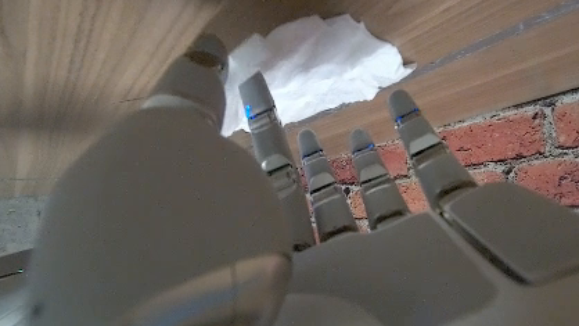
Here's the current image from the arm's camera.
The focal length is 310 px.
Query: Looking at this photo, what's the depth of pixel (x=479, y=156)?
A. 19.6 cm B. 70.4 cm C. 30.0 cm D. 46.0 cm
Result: D. 46.0 cm
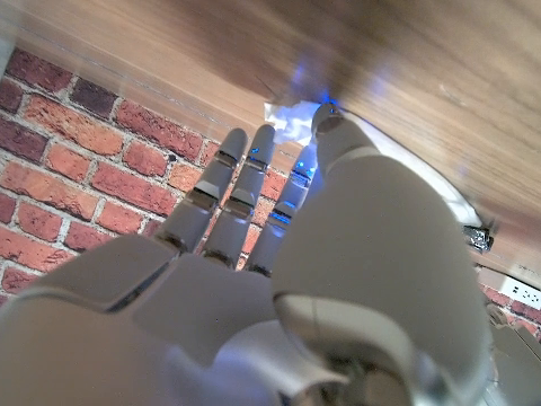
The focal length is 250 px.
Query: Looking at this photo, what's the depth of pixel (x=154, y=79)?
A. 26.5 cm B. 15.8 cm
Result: A. 26.5 cm
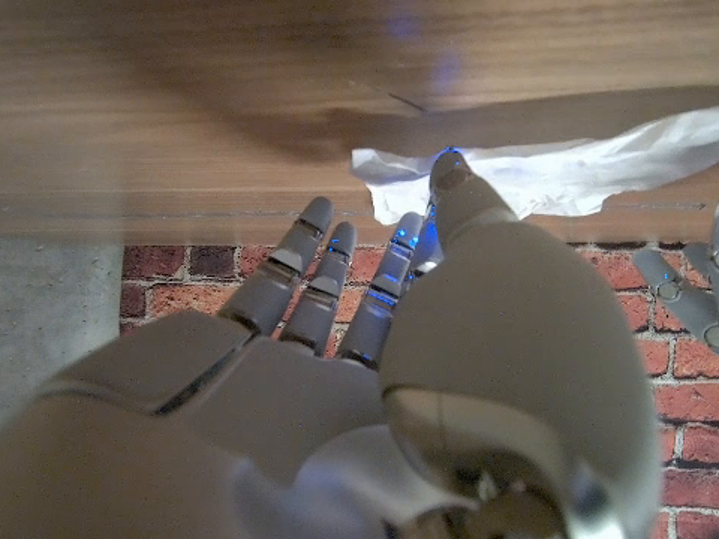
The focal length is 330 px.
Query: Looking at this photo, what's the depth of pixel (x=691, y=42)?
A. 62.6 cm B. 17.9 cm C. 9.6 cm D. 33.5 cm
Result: C. 9.6 cm
